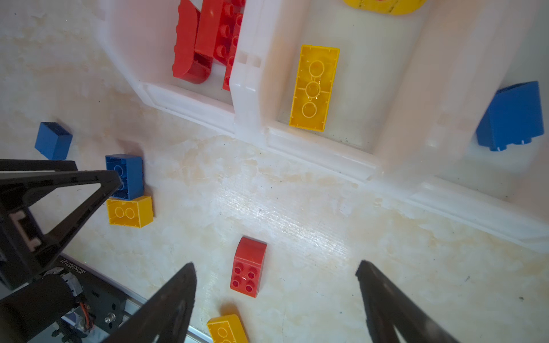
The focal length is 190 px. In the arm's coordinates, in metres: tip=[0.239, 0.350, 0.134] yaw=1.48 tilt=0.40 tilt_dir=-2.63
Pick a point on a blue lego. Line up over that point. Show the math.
Blue lego: pixel (124, 163)
Spot straight below the gripper: (300, 198)
Error right in the image ≈ -0.204 m
Error up in the image ≈ 0.033 m
Image right, in the arm's axes = (cos(yaw), sin(yaw)) = (cos(1.48), sin(1.48)) = (0.091, 0.996)
Image up, in the arm's axes = (-sin(yaw), cos(yaw)) = (-0.996, 0.091)
Move = error right × image right + error up × image up = -0.204 × (0.091, 0.996) + 0.033 × (-0.996, 0.091) = (-0.051, -0.200) m
New position = tip + move = (0.239, 0.350) + (-0.051, -0.200) = (0.188, 0.150) m
Distance to move = √((-0.051)² + (-0.200)²) = 0.206 m
Lined up before the move (within 0.02 m)? 0.206 ≥ 0.02, so no
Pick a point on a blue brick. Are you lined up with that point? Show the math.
Blue brick: pixel (54, 138)
Spot straight below the gripper: (300, 198)
Error right in the image ≈ -0.319 m
Error up in the image ≈ 0.060 m
Image right, in the arm's axes = (cos(yaw), sin(yaw)) = (cos(1.48), sin(1.48)) = (0.091, 0.996)
Image up, in the arm's axes = (-sin(yaw), cos(yaw)) = (-0.996, 0.091)
Move = error right × image right + error up × image up = -0.319 × (0.091, 0.996) + 0.060 × (-0.996, 0.091) = (-0.089, -0.312) m
New position = tip + move = (0.239, 0.350) + (-0.089, -0.312) = (0.150, 0.038) m
Distance to move = √((-0.089)² + (-0.312)²) = 0.324 m
Lined up (within 0.02 m)? 0.324 ≥ 0.02, so no
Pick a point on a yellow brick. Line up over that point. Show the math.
Yellow brick: pixel (130, 213)
Spot straight below the gripper: (300, 198)
Error right in the image ≈ -0.205 m
Error up in the image ≈ -0.025 m
Image right, in the arm's axes = (cos(yaw), sin(yaw)) = (cos(1.48), sin(1.48)) = (0.091, 0.996)
Image up, in the arm's axes = (-sin(yaw), cos(yaw)) = (-0.996, 0.091)
Move = error right × image right + error up × image up = -0.205 × (0.091, 0.996) + (-0.025) × (-0.996, 0.091) = (0.006, -0.206) m
New position = tip + move = (0.239, 0.350) + (0.006, -0.206) = (0.245, 0.144) m
Distance to move = √(0.006² + (-0.206)²) = 0.206 m
Lined up before the move (within 0.02 m)? 0.206 ≥ 0.02, so no
